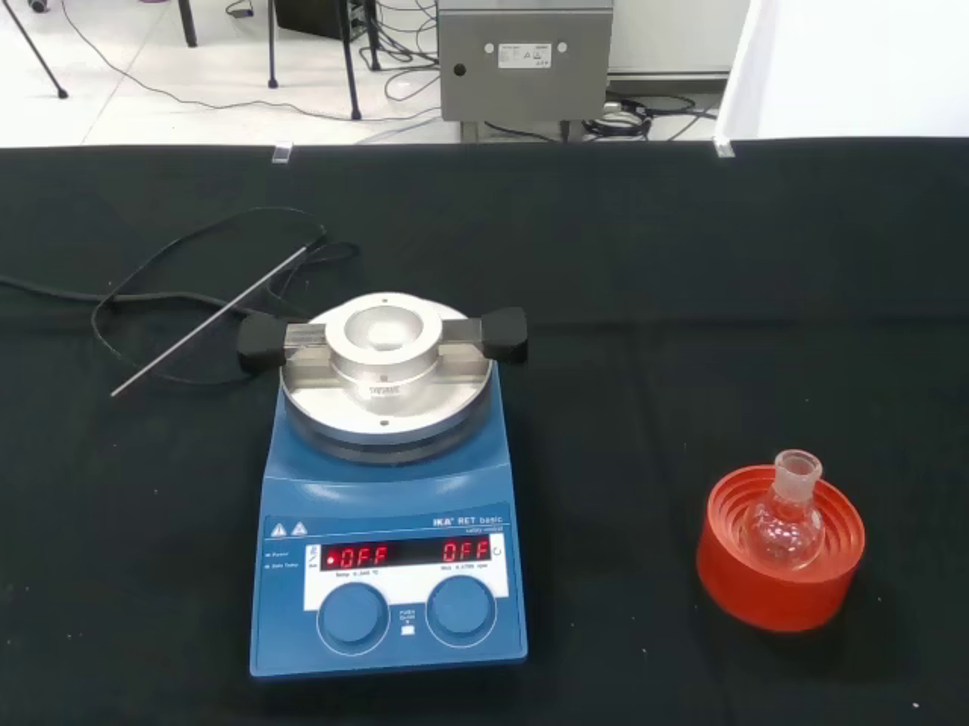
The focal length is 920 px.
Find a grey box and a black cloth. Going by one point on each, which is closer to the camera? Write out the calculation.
Grey box: pixel (500, 83), depth ≈ 240.0 cm
Black cloth: pixel (759, 303), depth ≈ 83.2 cm
Comparison: 83.2 < 240.0
Closer: black cloth
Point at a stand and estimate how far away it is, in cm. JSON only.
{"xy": [62, 94], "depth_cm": 281.0}
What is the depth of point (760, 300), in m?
0.836
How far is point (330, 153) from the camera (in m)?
1.038
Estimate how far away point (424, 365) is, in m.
0.596
